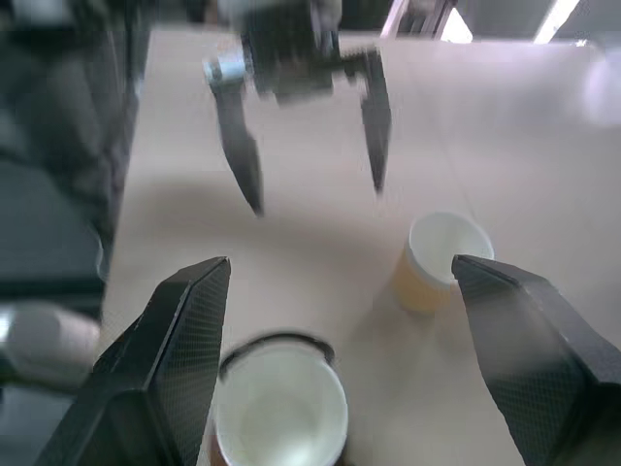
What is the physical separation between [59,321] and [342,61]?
1.404ft

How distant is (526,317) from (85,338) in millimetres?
506

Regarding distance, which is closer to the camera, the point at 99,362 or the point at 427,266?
the point at 99,362

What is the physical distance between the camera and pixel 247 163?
0.705 ft

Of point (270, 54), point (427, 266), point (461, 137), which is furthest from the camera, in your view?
point (461, 137)

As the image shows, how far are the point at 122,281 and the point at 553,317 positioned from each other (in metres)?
0.360

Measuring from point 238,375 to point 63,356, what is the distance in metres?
0.311

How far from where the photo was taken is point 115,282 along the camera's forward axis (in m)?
0.354

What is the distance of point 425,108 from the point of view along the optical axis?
54.6 centimetres

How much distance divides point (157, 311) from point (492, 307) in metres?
0.070

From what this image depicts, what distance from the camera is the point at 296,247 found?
0.395 meters

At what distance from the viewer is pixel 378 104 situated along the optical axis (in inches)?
8.56

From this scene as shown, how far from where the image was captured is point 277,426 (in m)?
0.280

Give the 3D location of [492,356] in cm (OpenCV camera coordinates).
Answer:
(4.1, 2.7, 8.4)

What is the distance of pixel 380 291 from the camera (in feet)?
1.248

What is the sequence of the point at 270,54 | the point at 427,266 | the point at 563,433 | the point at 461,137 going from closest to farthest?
the point at 563,433 → the point at 270,54 → the point at 427,266 → the point at 461,137

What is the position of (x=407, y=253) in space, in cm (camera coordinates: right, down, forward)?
(9.1, 1.9, 34.3)

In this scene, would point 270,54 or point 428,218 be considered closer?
point 270,54

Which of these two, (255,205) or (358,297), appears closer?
(255,205)

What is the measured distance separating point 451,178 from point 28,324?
0.513 m

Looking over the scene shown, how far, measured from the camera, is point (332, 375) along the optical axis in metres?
0.226

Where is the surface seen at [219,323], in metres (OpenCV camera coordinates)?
(-0.021, 0.022, 0.094)

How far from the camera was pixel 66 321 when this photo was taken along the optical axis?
0.445 meters
